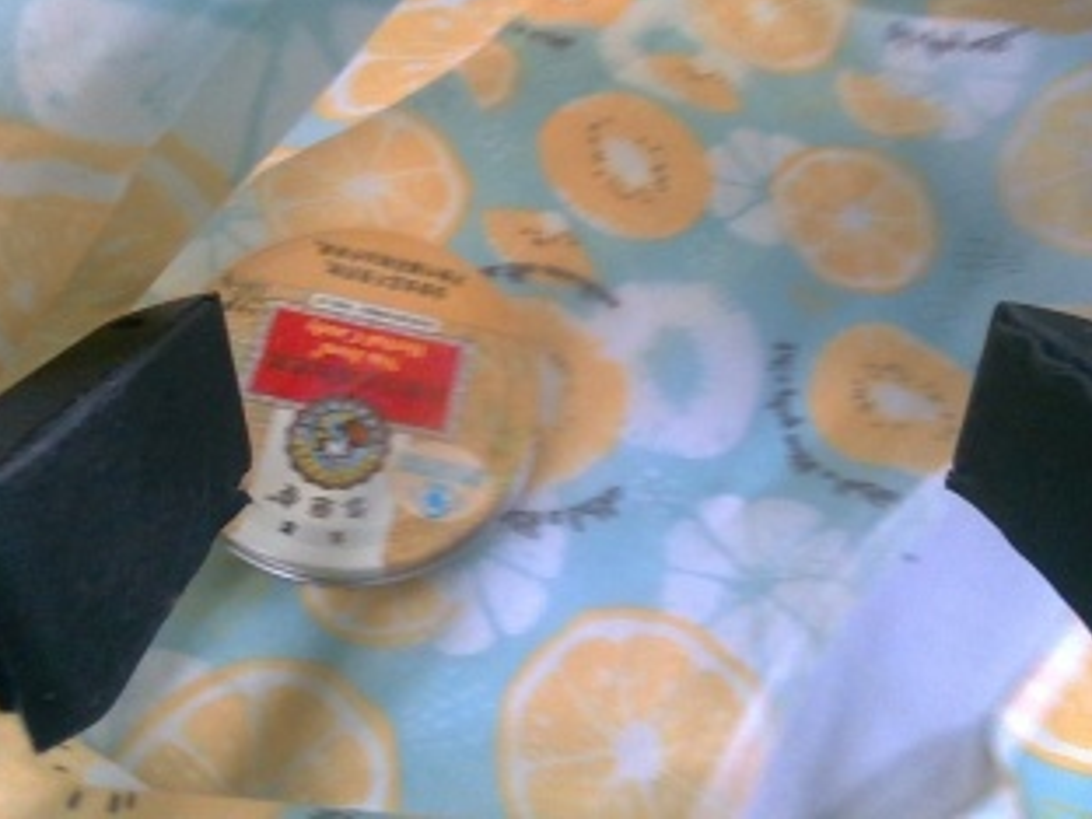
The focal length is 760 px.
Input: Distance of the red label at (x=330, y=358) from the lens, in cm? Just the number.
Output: 14.2
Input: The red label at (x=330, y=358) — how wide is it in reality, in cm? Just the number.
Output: 1.4
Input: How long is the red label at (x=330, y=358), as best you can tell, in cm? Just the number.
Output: 3.6
